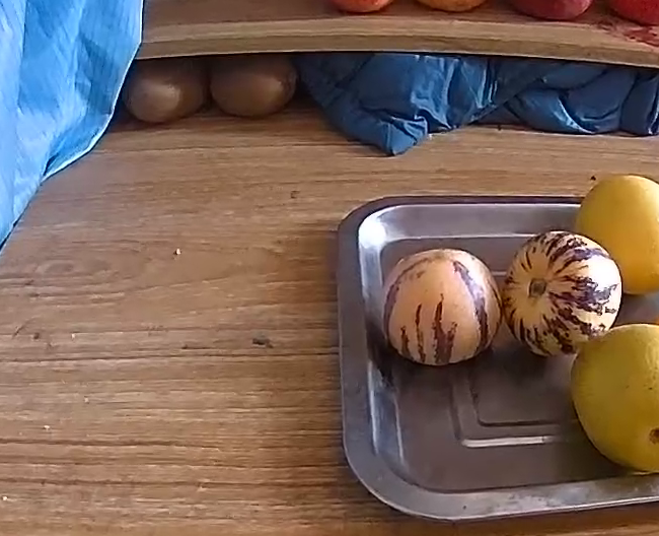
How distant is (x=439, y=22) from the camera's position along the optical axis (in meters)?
0.468

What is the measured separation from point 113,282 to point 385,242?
137 millimetres

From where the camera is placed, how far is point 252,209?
41.1 cm

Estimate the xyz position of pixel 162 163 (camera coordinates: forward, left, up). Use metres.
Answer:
(0.456, 0.103, 0.065)

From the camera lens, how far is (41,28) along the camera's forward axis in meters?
0.406

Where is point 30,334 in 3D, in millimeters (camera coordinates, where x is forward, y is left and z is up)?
(332, 140, -27)

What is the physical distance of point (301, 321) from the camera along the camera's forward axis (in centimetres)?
33.4

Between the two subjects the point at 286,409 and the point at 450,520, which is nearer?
the point at 450,520

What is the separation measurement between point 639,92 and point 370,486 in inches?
14.21

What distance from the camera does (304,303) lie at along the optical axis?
0.345 m

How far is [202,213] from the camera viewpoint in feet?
1.340

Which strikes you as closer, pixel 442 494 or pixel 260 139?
pixel 442 494

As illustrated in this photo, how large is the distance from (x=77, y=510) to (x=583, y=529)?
0.597 feet

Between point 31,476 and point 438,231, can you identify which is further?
point 438,231

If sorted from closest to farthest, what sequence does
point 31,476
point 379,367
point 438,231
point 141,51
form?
point 31,476 → point 379,367 → point 438,231 → point 141,51

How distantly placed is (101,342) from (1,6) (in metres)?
0.198

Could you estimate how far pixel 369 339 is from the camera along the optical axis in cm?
30.3

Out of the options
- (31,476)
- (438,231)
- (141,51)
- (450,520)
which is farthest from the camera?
(141,51)

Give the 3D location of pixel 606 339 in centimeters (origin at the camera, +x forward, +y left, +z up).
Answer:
(25.6, -9.9, -2.4)

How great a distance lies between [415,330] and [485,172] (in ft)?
0.596

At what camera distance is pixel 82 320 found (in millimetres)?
340

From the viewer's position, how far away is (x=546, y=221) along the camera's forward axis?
1.259 feet

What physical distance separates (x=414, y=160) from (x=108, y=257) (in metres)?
0.188
